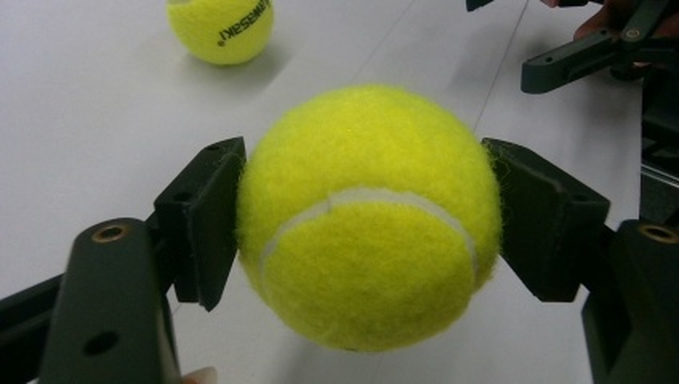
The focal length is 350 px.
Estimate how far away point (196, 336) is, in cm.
15.0
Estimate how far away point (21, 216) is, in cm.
17.2
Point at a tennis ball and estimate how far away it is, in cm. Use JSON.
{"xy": [369, 231], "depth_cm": 7.2}
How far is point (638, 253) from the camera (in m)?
0.07
